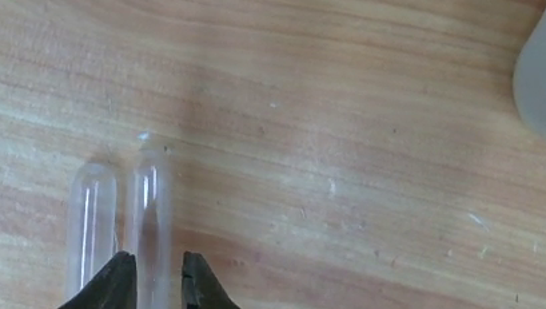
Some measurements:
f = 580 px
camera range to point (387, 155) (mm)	161
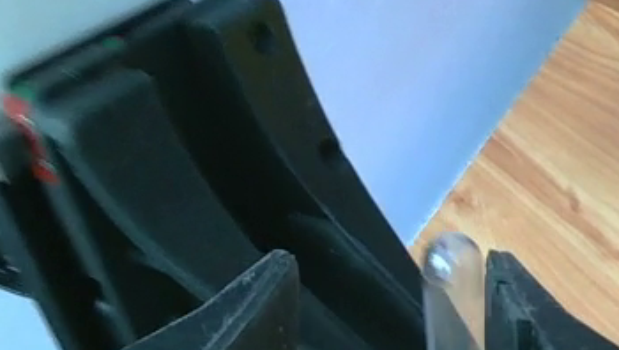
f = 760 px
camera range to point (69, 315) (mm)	180
